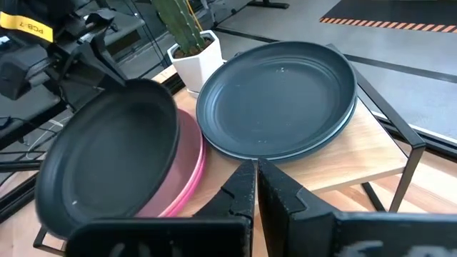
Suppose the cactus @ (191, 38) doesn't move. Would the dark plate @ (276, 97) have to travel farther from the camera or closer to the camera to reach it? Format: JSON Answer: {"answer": "farther"}
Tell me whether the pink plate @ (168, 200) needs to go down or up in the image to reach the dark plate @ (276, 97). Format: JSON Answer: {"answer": "up"}
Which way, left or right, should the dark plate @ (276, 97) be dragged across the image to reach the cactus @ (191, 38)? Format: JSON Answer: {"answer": "left"}
